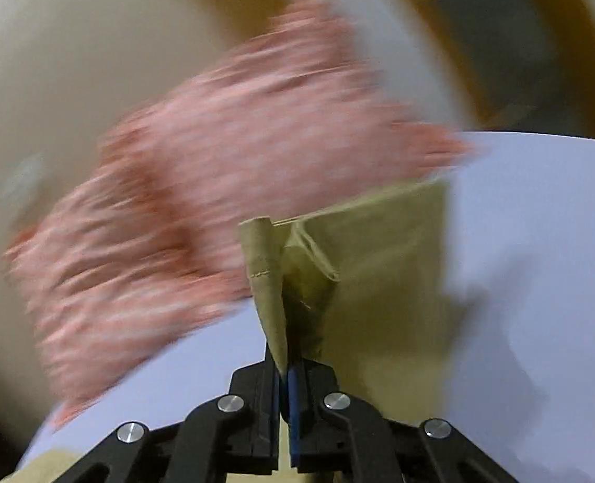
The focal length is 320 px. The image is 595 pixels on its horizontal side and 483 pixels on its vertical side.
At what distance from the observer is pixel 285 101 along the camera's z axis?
0.45m

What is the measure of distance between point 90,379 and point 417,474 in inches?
24.43

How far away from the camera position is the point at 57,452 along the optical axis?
1.188 feet

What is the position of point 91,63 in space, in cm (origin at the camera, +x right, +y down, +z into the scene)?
(-43.9, -39.7, 51.5)

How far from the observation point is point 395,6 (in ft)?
1.86

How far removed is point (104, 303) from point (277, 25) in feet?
2.01

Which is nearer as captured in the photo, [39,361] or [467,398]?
[467,398]

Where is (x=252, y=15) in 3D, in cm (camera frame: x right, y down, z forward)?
(-8.5, -46.7, 54.1)

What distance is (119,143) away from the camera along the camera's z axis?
1.797 feet

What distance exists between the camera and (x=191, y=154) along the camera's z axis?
46.5cm

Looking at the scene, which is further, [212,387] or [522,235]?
[212,387]

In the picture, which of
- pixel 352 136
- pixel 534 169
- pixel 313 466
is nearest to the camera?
pixel 313 466

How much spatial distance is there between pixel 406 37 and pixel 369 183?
17.10 inches

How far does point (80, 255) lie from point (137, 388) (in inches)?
11.25

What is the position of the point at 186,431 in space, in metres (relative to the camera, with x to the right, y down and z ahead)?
(-0.025, 0.044, 0.062)

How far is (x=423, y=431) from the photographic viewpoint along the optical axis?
0.06m

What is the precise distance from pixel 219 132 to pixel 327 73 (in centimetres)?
19.3

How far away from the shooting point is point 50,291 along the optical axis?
1.713 feet

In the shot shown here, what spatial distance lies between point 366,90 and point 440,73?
311 mm

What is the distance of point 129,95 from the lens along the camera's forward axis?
21.77 inches

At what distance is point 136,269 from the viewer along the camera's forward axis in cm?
55.1

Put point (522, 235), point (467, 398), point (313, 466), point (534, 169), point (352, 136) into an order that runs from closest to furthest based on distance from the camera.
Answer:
point (313, 466)
point (467, 398)
point (522, 235)
point (534, 169)
point (352, 136)

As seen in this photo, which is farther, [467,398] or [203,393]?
[203,393]
